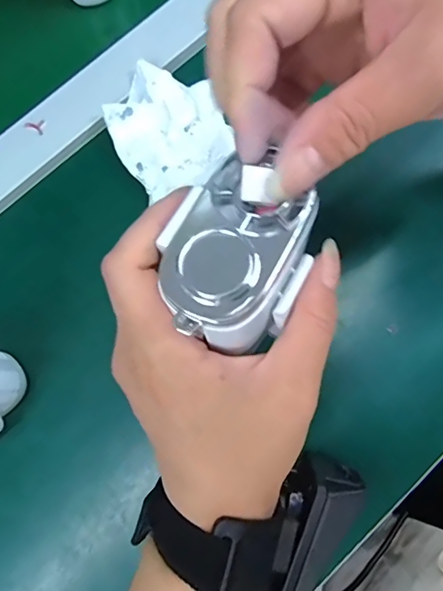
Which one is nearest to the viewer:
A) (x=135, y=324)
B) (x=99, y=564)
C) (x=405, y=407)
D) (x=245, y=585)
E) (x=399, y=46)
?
(x=399, y=46)

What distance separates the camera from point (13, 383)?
0.905 feet

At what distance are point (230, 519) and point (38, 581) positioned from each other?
0.511 ft

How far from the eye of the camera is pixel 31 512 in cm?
28.0

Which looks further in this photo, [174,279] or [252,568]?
[252,568]

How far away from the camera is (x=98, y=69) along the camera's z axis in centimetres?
32.2

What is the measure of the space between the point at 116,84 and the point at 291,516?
287 millimetres

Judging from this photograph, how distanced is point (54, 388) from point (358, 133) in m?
0.24

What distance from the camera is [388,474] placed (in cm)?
31.4

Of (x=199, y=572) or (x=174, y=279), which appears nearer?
(x=174, y=279)

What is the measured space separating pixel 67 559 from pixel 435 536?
200 millimetres

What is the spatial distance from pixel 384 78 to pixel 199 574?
188 millimetres

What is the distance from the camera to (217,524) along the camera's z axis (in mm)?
184

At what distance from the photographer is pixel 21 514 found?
0.28m

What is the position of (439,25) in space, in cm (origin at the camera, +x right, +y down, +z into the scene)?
(6.2, -7.7, 12.3)

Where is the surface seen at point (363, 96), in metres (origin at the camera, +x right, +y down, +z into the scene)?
(0.043, -0.060, 0.133)

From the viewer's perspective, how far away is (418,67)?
0.13 meters

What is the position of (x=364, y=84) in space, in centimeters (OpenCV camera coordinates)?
(4.3, -6.3, 13.3)

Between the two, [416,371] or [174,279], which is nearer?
[174,279]

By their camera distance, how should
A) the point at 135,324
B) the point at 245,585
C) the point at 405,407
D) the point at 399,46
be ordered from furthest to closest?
the point at 405,407
the point at 245,585
the point at 135,324
the point at 399,46

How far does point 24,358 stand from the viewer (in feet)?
0.97

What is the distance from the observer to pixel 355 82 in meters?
0.13

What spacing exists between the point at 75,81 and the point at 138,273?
0.733 ft
